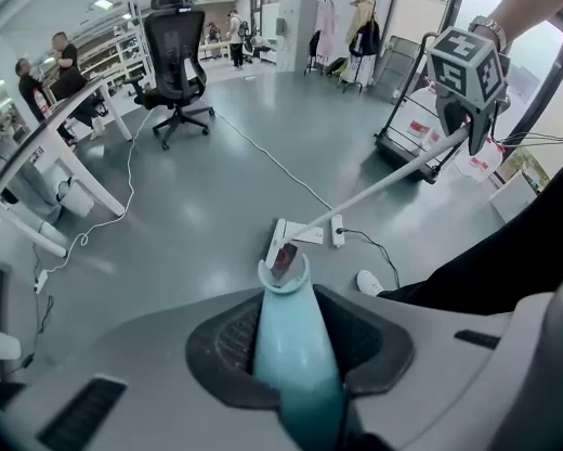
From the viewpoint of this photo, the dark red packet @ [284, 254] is 790 millimetres away.
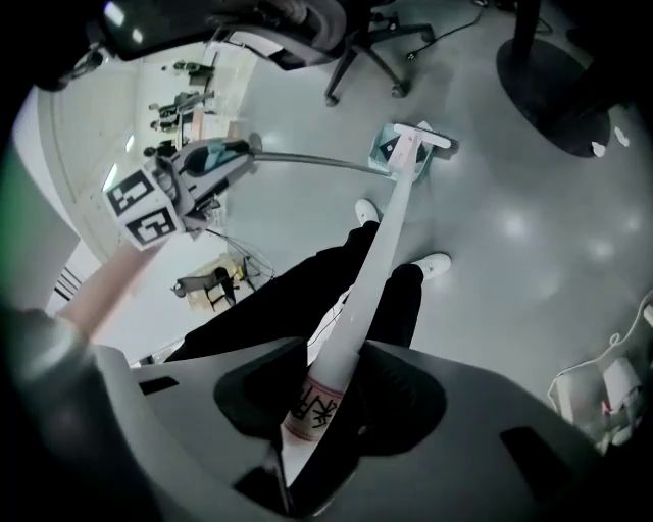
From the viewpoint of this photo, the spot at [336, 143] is 756 millimetres away.
